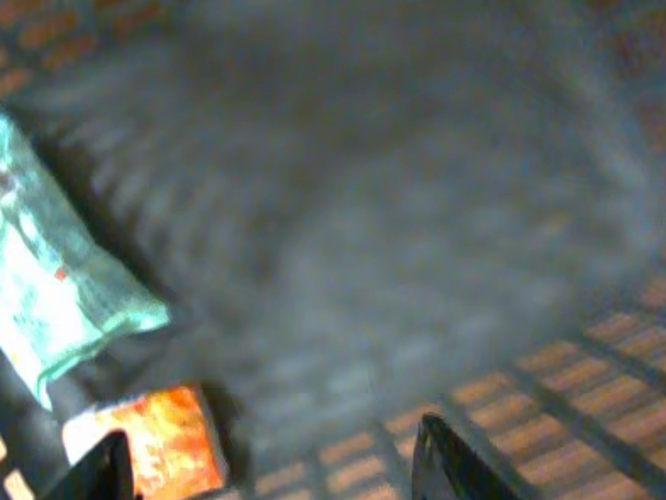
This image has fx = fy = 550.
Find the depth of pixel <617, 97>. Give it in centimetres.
29.0
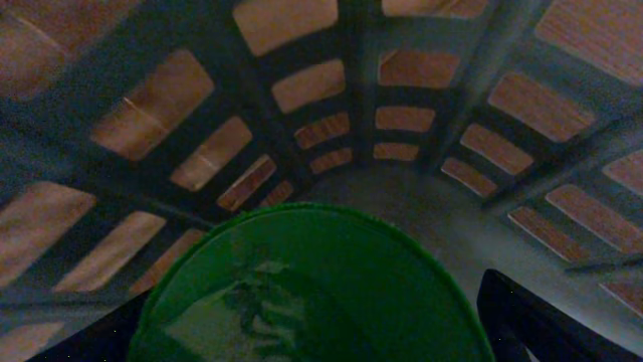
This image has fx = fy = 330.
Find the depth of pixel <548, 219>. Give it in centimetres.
10.4
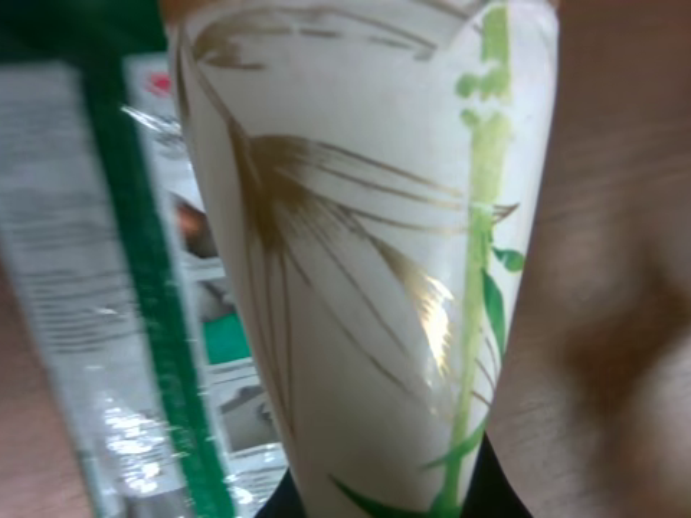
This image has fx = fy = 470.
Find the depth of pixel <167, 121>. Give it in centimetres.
19.7
